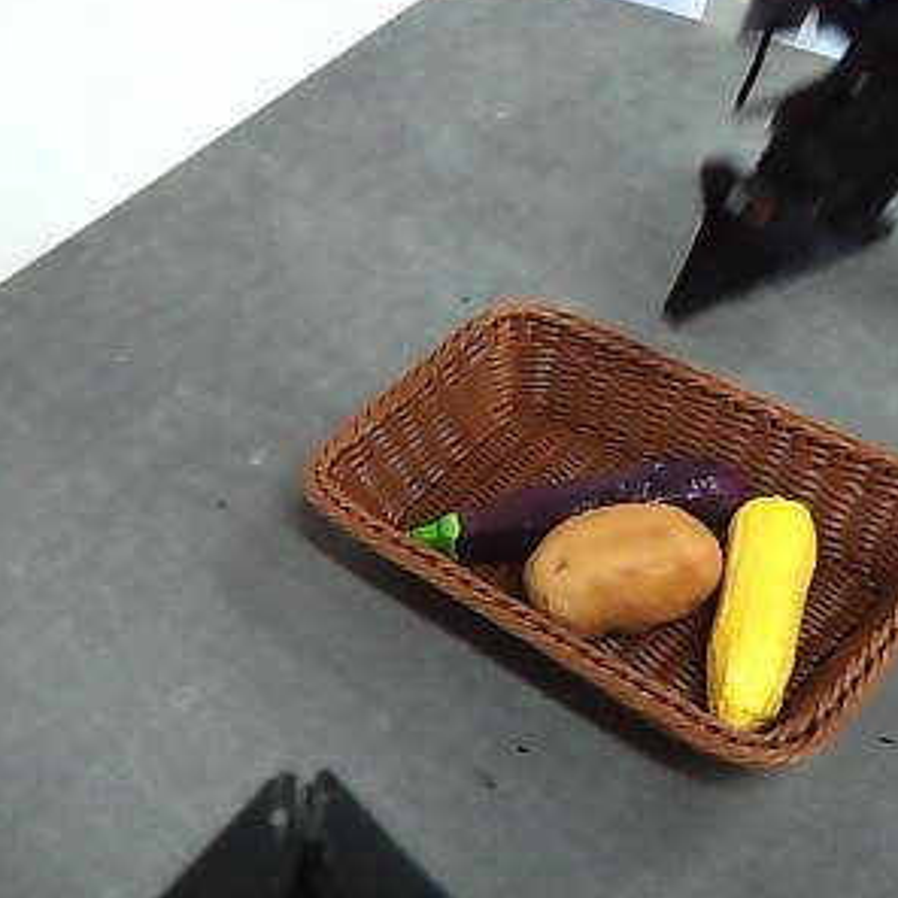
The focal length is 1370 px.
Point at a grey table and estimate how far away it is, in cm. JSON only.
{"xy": [10, 599], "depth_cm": 76.7}
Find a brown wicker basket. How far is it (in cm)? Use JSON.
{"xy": [841, 492], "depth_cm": 69.0}
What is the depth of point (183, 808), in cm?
65.8
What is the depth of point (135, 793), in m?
0.668
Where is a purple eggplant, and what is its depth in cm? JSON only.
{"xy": [517, 520], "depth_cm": 70.7}
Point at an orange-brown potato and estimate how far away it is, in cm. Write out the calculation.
Position in the image: (620, 571)
Edge pixels: (522, 581), (721, 558)
Apparent size = √((721 - 522)² + (581 - 558)²) = 200 px
Real size ≈ 9.5 cm
Distance from the camera = focal length × real size / apparent size = 1370 × 9.5 / 200 = 65.1 cm
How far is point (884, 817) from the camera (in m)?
0.610
